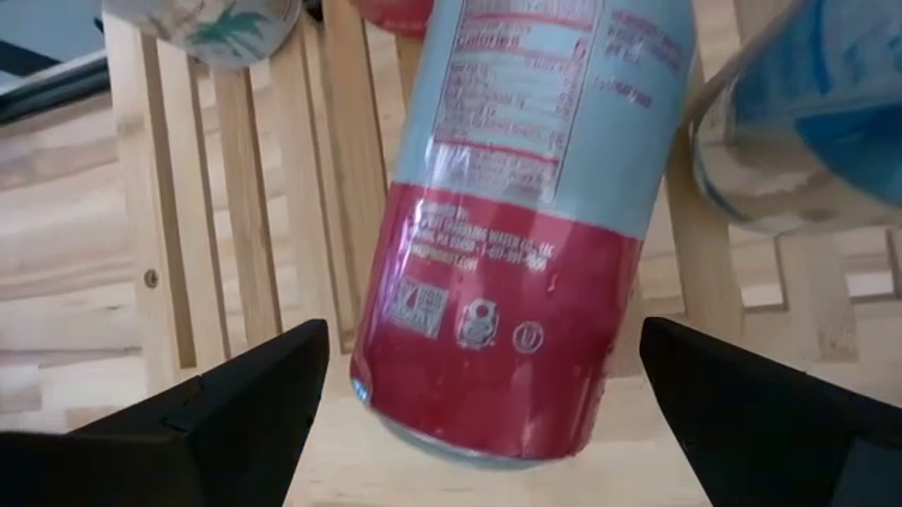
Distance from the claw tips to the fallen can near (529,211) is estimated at 3.8 cm.
